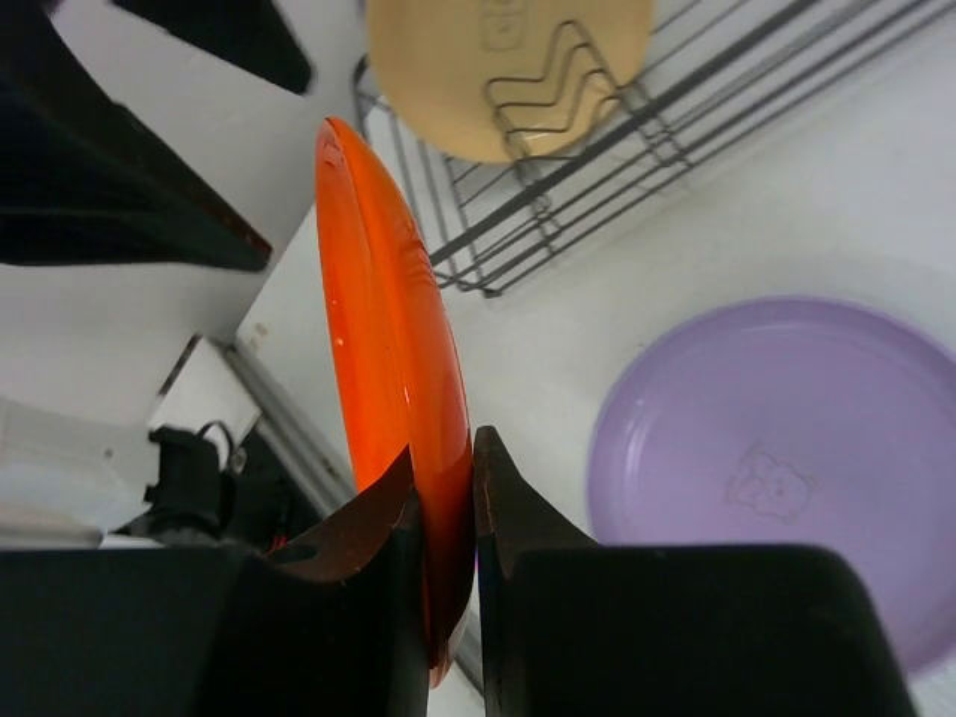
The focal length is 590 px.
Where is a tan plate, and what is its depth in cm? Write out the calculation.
Pixel: (436, 51)
Endpoints: (378, 81), (628, 81)
Size in pixels = 628 − 378 = 250 px
True size ≈ 18.3 cm
Distance = focal length × true size / size in pixels = 590 × 18.3 / 250 = 43.2 cm
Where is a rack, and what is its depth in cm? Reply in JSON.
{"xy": [801, 45], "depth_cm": 38.3}
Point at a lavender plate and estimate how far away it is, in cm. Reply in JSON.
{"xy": [781, 418], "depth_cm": 31.0}
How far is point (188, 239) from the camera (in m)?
0.18
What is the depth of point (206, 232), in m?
0.18
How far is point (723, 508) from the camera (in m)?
0.31
